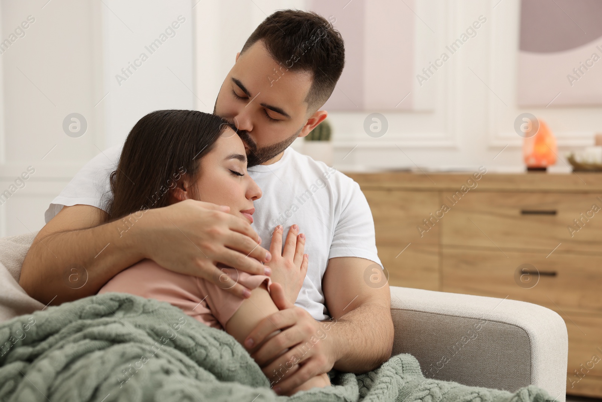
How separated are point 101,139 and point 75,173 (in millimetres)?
259

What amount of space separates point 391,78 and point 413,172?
0.77 meters

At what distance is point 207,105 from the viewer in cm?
303

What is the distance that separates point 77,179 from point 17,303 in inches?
13.3

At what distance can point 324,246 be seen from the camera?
130 centimetres

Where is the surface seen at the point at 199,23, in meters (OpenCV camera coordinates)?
(-0.61, -1.05, 2.92)

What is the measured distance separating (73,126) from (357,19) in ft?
5.64

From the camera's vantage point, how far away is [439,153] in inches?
112

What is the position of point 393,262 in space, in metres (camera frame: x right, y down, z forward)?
(0.46, 0.30, 2.43)

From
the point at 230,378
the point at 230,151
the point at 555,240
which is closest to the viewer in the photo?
the point at 230,378

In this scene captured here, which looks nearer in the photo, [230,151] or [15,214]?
[230,151]

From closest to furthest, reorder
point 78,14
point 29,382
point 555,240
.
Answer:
point 29,382 < point 555,240 < point 78,14

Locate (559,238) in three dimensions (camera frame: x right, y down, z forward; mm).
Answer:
(1145, 167, 2176)

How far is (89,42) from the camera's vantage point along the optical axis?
2691mm

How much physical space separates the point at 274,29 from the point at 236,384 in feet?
3.11

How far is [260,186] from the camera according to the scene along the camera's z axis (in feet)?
4.34

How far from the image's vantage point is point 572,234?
7.07ft

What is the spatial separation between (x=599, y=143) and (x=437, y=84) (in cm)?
88

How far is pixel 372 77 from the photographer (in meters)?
2.92

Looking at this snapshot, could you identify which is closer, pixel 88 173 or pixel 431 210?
pixel 88 173

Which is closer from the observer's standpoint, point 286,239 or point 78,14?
point 286,239

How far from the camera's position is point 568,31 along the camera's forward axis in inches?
101

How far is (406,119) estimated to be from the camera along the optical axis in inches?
114
